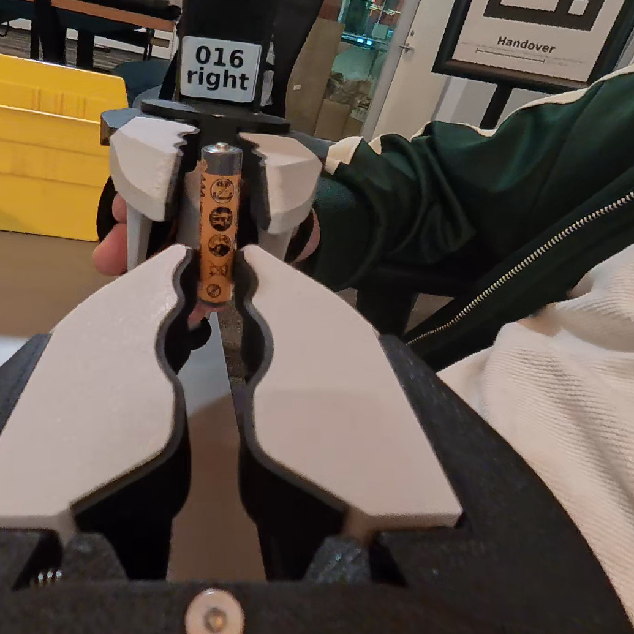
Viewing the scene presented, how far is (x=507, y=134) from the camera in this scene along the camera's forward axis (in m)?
0.428

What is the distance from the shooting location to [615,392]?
250mm

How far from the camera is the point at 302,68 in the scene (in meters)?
4.092

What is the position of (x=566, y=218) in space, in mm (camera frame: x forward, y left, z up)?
(370, -161, 70)

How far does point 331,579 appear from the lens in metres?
0.060

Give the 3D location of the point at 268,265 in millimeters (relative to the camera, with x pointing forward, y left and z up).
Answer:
(115, 13, 13)

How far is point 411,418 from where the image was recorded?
0.083 m

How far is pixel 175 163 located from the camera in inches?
5.36

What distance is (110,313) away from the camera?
0.094 m

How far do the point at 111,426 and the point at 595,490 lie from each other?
216mm

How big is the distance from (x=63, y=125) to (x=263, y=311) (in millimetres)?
303

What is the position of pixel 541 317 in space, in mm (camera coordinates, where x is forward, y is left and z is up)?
(371, -144, 3)

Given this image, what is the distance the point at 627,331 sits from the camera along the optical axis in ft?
0.923

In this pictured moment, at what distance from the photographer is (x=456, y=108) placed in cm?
293.3
